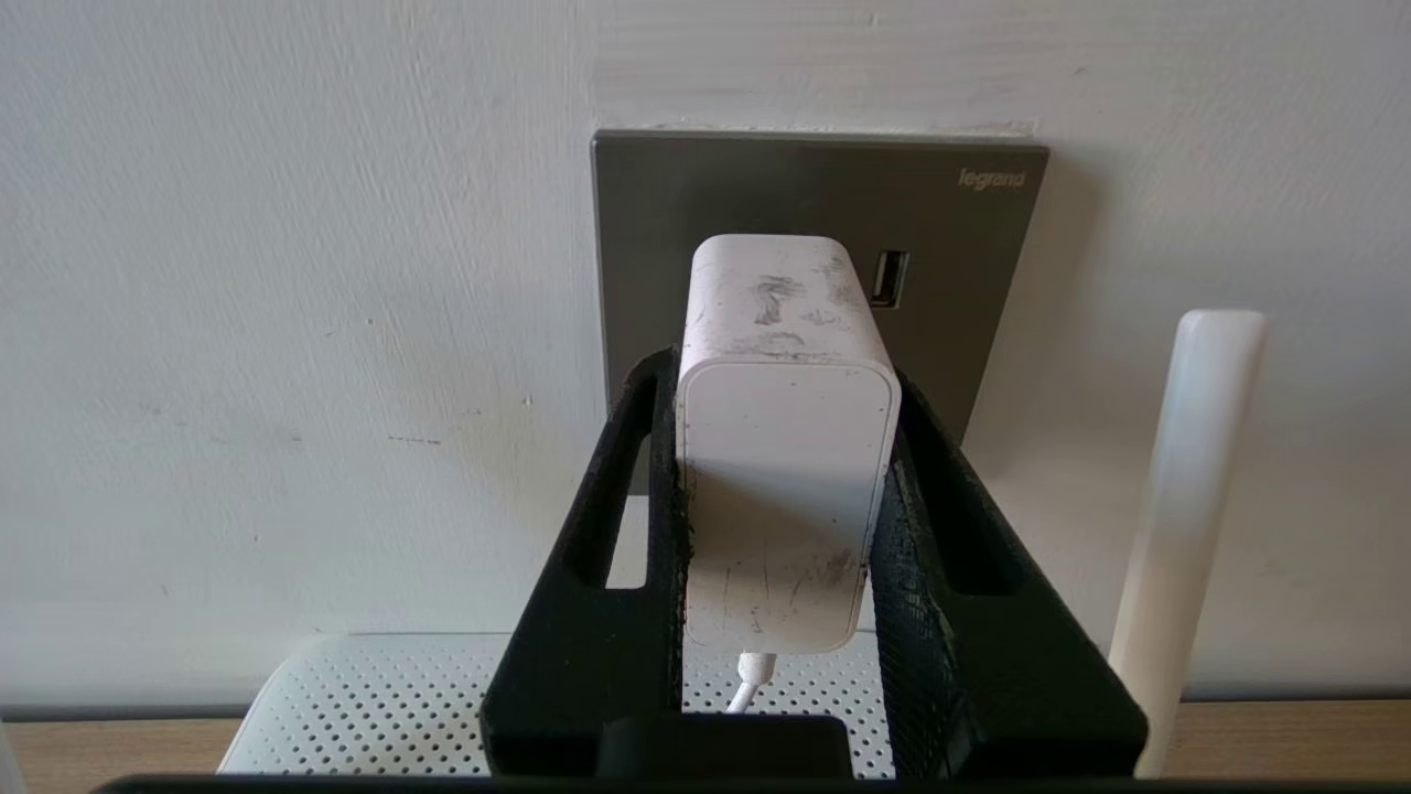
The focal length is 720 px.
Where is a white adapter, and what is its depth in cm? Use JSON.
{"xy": [786, 384], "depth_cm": 9.7}
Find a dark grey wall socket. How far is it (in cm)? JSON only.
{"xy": [923, 202], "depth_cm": 14.7}
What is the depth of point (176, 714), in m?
0.25
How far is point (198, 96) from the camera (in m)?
0.14
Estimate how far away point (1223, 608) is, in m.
0.24
